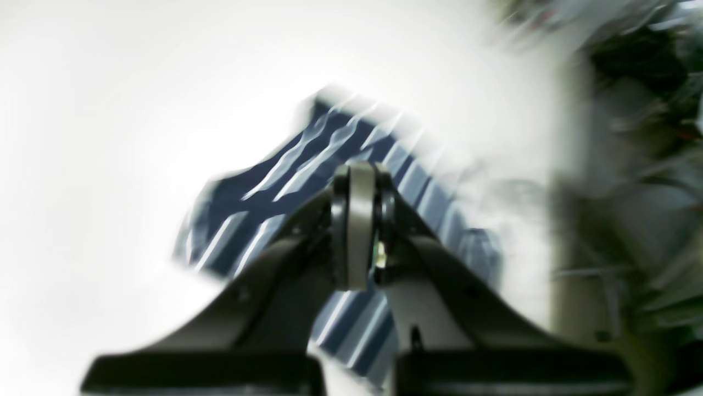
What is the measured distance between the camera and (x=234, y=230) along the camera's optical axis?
0.908 feet

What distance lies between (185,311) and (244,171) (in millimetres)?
140

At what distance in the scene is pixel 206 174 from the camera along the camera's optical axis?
0.293m

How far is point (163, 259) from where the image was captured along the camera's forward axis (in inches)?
9.75

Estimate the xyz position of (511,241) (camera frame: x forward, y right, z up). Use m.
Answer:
(0.392, 0.202, -0.052)

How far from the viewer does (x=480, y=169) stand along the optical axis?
0.436 meters

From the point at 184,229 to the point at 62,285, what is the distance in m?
0.088

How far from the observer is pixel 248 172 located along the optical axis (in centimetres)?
30.8

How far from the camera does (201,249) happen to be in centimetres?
26.1

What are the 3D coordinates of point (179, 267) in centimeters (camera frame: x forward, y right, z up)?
(25.0, -14.9, -5.5)

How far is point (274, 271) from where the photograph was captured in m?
0.071

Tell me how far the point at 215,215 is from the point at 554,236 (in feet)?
1.439

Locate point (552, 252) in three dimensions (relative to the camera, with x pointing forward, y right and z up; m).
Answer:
(0.406, 0.267, -0.070)

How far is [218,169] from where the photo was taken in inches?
11.77

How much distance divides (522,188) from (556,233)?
0.257ft

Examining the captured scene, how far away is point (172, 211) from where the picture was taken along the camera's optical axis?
266 mm
